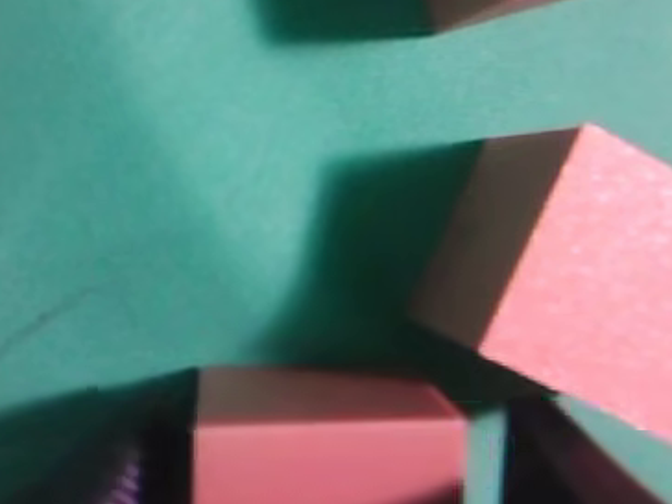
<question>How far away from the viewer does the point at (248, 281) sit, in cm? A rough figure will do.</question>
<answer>Close to 13cm.</answer>
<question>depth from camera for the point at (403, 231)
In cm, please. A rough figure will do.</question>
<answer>It's 13cm away.</answer>
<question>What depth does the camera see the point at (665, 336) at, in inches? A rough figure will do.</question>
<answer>Maybe 4in.</answer>
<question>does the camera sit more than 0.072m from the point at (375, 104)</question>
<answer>Yes</answer>
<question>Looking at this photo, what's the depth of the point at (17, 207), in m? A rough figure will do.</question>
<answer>It's roughly 0.12m from the lens.</answer>
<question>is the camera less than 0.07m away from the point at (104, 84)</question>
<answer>No</answer>
